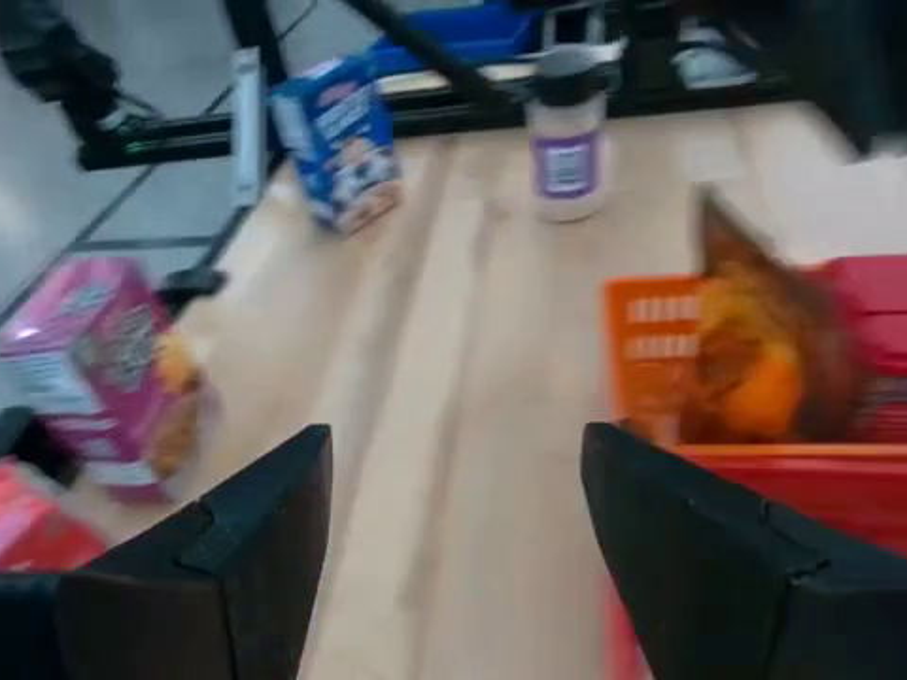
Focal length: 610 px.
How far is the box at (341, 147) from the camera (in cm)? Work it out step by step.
Physical size ≈ 12.7 cm
Edge pixels: (315, 68), (367, 223)
Size in pixels = √((367 − 315)² + (223 − 68)²) = 163 px
Depth = focal length × physical size / size in pixels = 610 × 12.7 / 163 = 47.5 cm
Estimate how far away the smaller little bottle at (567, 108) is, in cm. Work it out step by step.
Physical size ≈ 12.0 cm
Edge pixels: (567, 46), (567, 220)
Size in pixels = 220 − 46 = 174 px
Depth = focal length × physical size / size in pixels = 610 × 12.0 / 174 = 42.1 cm
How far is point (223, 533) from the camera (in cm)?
6.6
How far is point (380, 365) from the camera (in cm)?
39.1
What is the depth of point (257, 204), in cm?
58.8
